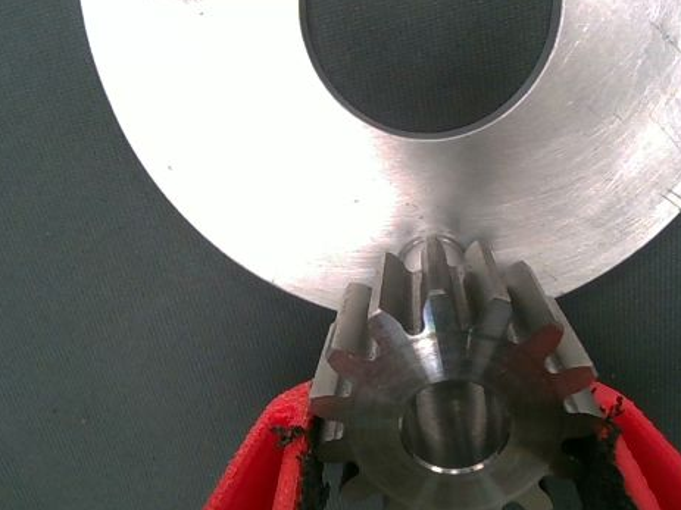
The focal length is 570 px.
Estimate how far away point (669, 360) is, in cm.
14.3
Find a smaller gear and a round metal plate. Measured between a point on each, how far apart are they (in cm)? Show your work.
Smaller gear: pixel (453, 378), depth ≈ 7.7 cm
Round metal plate: pixel (568, 182), depth ≈ 12.0 cm
Difference across the image ≈ 4.2 cm
Depth difference = 12.0 - 7.7 = 4.3 cm
Straight-line distance = √(difference across the image² + depth difference²) = √(4.2² + 4.3²) = 6.0 cm
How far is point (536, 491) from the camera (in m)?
0.08
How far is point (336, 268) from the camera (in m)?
0.13
